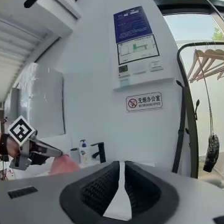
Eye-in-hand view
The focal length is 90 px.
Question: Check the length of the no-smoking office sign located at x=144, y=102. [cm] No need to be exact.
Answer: Roughly 26 centimetres.

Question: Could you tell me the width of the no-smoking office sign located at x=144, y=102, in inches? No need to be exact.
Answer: That'd be about 4 inches.

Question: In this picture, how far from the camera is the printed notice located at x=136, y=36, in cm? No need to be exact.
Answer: That's 62 centimetres.

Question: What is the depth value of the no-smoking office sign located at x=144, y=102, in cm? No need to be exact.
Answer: That's 63 centimetres.

